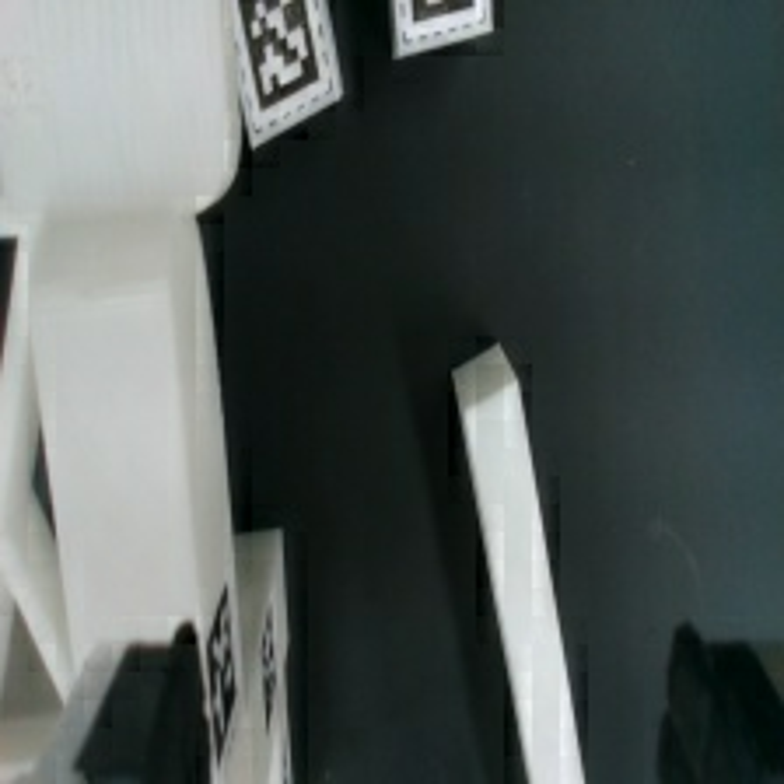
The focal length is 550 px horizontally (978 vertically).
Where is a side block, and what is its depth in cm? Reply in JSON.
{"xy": [488, 393], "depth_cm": 20.1}
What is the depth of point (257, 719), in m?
0.178
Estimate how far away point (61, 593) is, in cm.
13.6
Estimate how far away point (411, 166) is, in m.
0.211
